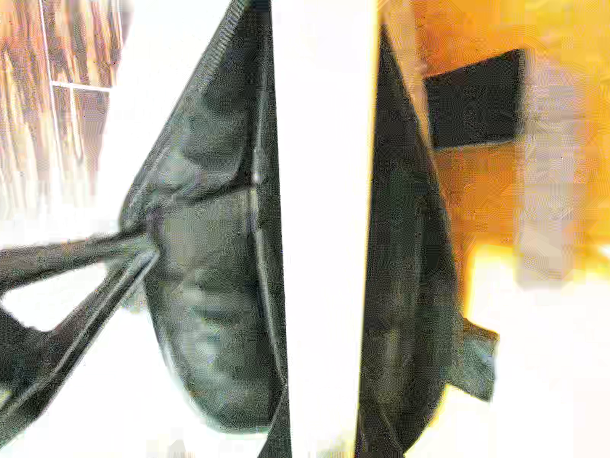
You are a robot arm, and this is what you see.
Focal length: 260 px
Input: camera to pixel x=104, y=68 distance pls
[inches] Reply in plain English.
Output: The z-distance from the camera to pixel x=104, y=68 is 21.3 inches.
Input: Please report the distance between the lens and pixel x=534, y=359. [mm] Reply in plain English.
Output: The range from the camera to pixel x=534, y=359 is 113 millimeters.
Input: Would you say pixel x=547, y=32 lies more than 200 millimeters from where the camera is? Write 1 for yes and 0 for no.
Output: 0
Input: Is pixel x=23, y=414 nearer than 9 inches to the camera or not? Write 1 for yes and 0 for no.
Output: 1
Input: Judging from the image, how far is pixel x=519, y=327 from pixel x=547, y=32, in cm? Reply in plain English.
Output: Measured point to point, pixel x=519, y=327 and pixel x=547, y=32 are 11.9 centimeters apart.
